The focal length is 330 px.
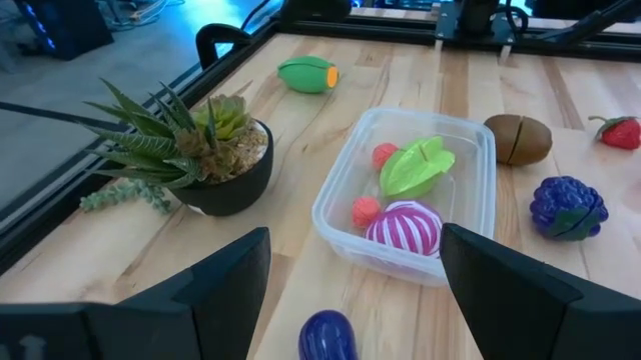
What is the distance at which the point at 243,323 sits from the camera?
0.270ft

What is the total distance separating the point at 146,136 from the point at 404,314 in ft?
0.725

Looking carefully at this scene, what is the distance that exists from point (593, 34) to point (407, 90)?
0.312 m

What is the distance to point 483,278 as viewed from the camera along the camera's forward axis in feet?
0.267

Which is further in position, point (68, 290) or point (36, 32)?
point (36, 32)

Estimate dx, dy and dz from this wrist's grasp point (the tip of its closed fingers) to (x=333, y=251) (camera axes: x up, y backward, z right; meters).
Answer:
(-0.037, -0.162, -0.002)

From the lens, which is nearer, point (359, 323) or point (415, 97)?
point (359, 323)

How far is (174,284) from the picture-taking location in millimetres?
67

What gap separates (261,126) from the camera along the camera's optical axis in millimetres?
302

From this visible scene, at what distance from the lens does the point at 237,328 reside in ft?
0.256

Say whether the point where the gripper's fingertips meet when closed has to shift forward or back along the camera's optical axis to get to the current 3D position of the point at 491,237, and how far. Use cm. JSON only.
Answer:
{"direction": "forward", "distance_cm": 10.6}

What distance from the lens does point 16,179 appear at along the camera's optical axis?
159.5 cm

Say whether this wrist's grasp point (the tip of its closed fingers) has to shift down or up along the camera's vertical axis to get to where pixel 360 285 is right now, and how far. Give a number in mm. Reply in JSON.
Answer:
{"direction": "down", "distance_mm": 59}

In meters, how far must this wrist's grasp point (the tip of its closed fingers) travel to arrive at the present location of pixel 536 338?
0.057

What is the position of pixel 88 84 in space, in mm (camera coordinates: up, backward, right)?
(717, -2312, -1692)

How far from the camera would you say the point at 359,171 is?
31.3 centimetres

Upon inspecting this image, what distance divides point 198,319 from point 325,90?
1.433ft

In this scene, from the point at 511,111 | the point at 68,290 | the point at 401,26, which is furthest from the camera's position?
the point at 401,26

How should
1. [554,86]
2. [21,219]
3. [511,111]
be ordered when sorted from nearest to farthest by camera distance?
[21,219]
[511,111]
[554,86]

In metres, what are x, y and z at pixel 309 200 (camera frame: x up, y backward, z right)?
(-0.016, -0.314, -0.013)

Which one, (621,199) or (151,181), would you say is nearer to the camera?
(151,181)

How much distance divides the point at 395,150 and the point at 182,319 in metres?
0.290

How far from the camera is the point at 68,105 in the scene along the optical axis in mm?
2107

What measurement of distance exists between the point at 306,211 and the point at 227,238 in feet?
0.245

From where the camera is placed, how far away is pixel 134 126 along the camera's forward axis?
0.738 ft

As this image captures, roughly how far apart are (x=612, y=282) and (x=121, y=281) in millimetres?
380

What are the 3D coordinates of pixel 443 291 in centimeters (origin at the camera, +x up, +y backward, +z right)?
(-8.1, -24.3, 9.0)
